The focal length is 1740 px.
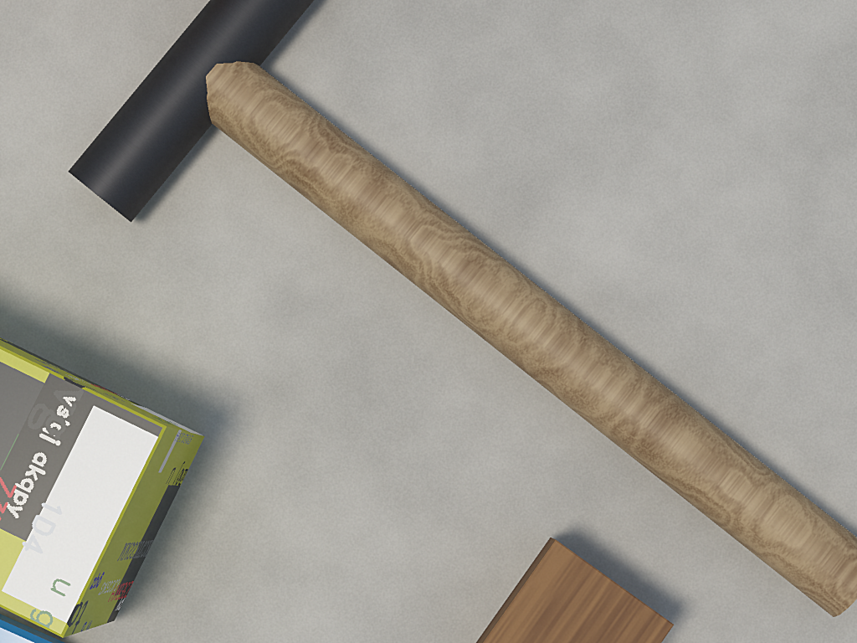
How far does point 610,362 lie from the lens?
0.558 metres

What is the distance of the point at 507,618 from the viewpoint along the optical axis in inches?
21.12

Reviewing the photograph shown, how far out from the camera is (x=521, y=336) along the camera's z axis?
0.559 meters

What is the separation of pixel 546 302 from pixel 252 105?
0.115 m

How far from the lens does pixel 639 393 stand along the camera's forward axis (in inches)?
21.87

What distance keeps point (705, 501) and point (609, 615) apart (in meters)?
0.050

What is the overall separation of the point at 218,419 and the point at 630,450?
0.137 metres

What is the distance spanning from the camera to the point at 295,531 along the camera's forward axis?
0.578m

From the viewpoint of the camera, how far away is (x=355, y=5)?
0.596m

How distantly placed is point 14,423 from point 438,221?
0.491ft

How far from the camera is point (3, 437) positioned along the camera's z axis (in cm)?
50.8

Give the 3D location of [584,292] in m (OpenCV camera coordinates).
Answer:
(0.052, -0.010, 0.584)

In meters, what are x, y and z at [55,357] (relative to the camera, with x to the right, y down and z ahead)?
(-0.126, 0.012, 0.586)

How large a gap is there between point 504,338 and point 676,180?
8.4 centimetres

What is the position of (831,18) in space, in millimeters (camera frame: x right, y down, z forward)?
(137, -103, 592)

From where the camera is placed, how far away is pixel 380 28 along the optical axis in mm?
595

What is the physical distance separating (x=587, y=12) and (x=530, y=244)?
82 mm

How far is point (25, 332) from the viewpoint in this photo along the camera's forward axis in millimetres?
587
